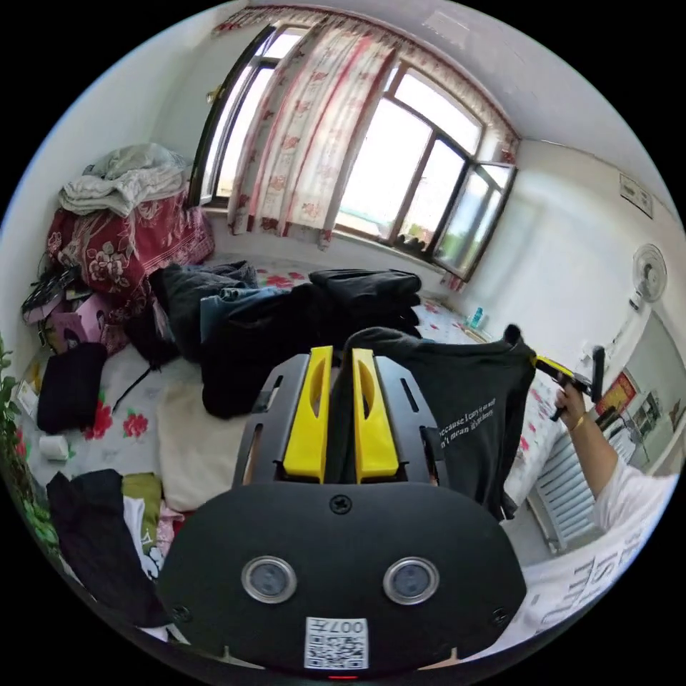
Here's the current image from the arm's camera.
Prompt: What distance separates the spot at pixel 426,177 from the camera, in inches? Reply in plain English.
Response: Looking through the camera, the spot at pixel 426,177 is about 65.0 inches away.

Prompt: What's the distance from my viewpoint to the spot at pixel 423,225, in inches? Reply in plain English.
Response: Seen from the camera, the spot at pixel 423,225 lies at a depth of 82.3 inches.

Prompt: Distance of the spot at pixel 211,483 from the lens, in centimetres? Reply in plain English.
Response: Looking through the camera, the spot at pixel 211,483 is about 30.1 centimetres away.

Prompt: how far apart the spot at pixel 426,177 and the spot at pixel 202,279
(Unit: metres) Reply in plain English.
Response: From the spot at pixel 426,177 to the spot at pixel 202,279 it is 2.472 metres.

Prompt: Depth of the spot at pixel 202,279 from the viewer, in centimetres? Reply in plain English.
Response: From where the picture was taken, the spot at pixel 202,279 is about 42.9 centimetres away.

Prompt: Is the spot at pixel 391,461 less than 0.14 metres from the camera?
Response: yes

